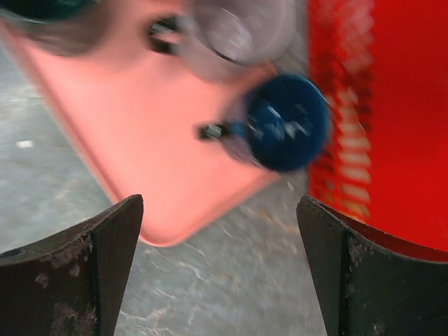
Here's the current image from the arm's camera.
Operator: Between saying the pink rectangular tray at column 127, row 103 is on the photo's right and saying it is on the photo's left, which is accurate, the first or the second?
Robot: the second
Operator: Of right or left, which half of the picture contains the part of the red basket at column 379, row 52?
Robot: right
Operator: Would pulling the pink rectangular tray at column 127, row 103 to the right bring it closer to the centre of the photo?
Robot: yes
